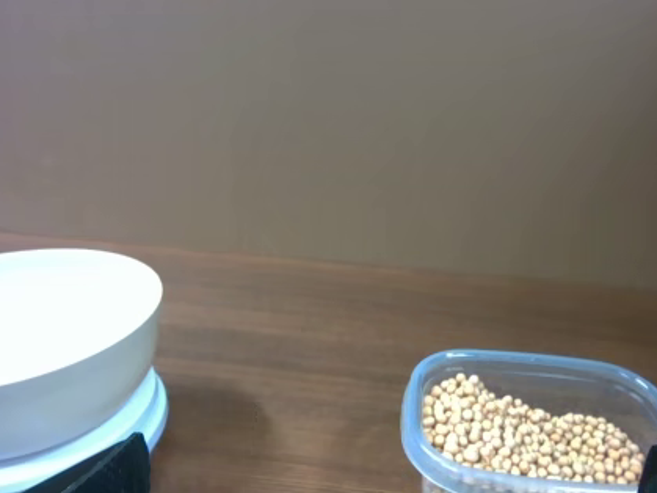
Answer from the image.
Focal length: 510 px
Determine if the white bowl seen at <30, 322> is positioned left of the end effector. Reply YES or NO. YES.
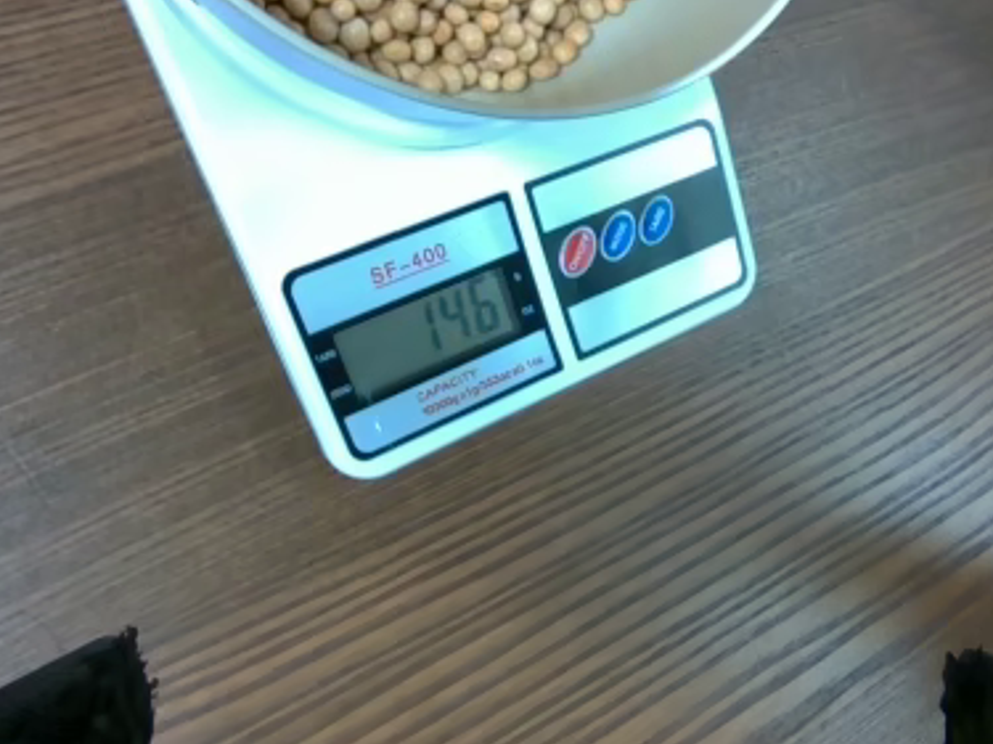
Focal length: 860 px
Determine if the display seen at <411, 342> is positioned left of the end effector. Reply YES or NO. YES.
